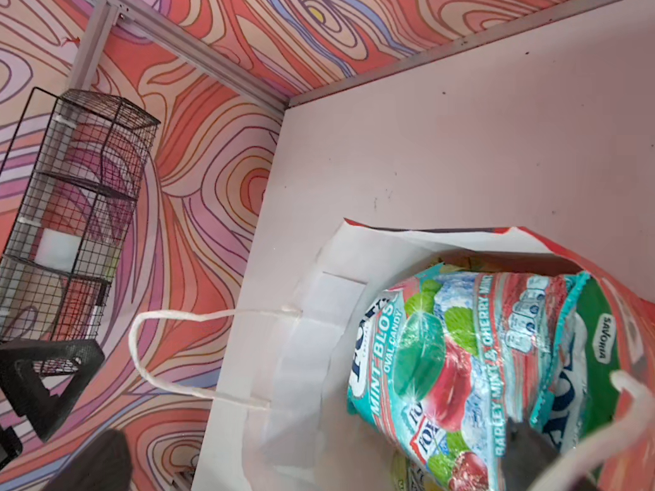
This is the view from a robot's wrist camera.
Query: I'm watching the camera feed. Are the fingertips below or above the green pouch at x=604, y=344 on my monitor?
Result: Below
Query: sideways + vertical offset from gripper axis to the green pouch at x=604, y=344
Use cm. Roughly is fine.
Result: Right: 15 centimetres; down: 6 centimetres
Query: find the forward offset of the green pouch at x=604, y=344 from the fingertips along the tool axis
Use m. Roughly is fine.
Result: Approx. 0.10 metres
